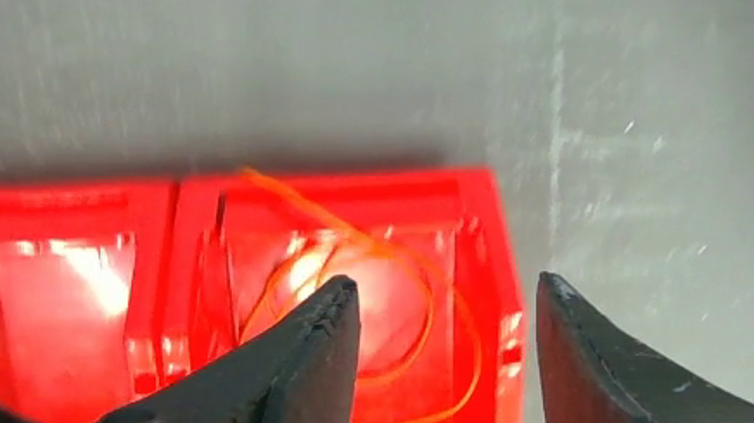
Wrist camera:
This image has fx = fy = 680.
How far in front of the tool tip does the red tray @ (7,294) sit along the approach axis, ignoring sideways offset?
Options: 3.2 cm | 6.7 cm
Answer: 6.7 cm
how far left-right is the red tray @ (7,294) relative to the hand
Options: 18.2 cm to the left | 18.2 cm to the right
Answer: 18.2 cm to the left
